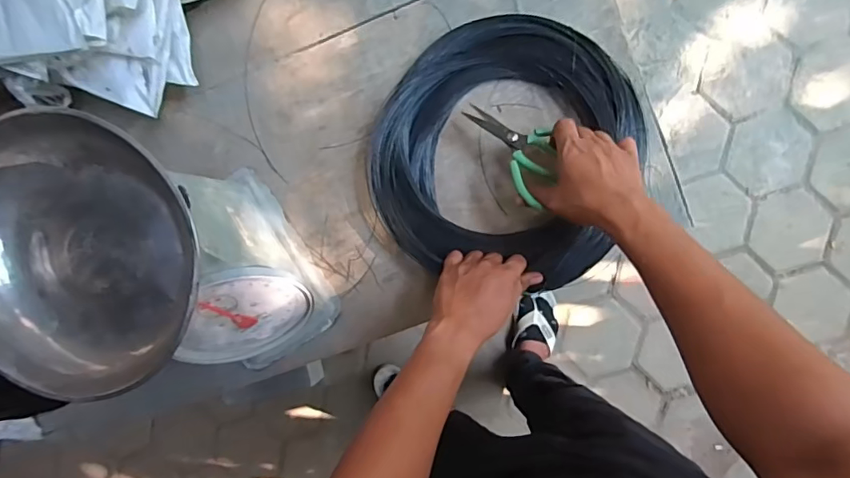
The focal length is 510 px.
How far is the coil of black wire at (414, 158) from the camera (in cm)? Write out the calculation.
Edges: (366, 151), (645, 151)
Real span ~ 35.2 cm
Span in the image = 645 - 366 = 279 px
Distance = focal length * real span / span in the image = 510 * 35.2 / 279 = 64.3 cm
